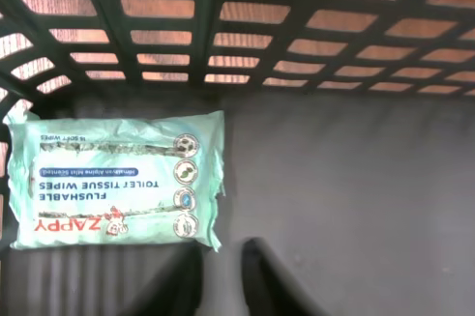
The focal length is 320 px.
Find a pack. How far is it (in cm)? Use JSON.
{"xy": [115, 179], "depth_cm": 17.0}
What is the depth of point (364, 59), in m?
0.162
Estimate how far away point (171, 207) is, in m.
0.174
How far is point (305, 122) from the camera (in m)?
0.215
